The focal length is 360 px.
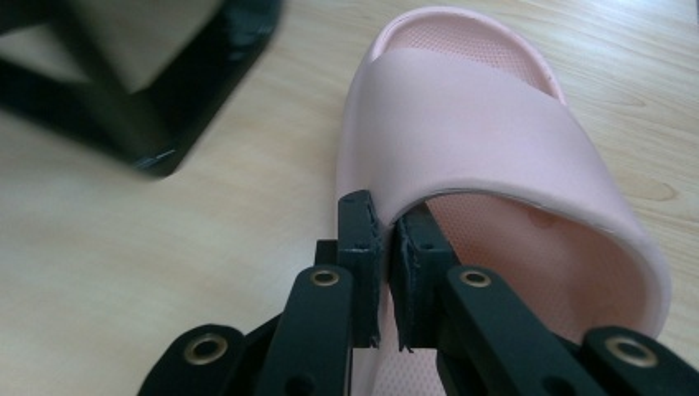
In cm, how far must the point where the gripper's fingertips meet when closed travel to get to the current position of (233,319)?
8.6

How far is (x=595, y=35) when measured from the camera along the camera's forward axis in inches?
10.14

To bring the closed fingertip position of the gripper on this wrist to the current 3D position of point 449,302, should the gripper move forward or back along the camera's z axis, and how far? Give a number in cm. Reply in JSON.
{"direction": "back", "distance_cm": 4.7}

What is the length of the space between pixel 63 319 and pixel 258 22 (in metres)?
0.193

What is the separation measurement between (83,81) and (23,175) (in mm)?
84

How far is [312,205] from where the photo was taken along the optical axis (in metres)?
0.181

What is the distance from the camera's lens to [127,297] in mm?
156

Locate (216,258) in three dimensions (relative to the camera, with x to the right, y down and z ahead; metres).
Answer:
(-0.061, 0.028, 0.167)

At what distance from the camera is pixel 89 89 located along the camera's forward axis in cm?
13.9

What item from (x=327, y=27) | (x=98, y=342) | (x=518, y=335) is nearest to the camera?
(x=518, y=335)

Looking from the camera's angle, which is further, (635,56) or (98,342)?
(635,56)

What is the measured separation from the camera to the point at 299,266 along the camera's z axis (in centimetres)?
16.7

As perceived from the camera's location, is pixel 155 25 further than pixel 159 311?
Yes

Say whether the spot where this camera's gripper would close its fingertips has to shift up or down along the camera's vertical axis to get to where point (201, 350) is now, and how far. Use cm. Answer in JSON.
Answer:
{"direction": "down", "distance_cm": 1.7}

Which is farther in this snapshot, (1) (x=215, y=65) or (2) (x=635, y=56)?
(2) (x=635, y=56)

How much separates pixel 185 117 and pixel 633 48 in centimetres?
30.3

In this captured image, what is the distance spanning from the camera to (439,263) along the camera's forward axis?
72mm

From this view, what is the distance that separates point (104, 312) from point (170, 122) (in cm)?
9.5

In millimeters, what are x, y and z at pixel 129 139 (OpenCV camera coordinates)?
(-102, -27, 165)

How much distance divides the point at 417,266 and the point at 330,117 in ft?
0.491

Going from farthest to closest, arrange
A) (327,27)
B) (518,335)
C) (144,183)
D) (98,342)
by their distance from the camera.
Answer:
(327,27) → (144,183) → (98,342) → (518,335)

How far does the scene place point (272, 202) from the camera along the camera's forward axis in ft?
0.595

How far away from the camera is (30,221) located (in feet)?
0.555

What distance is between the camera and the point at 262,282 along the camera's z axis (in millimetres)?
163

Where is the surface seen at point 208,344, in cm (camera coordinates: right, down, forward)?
(-2.2, 2.3, 5.6)

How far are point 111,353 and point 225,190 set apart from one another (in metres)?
0.084

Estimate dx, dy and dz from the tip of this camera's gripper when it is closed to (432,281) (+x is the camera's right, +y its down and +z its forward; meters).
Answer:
(0.008, 0.010, -0.040)
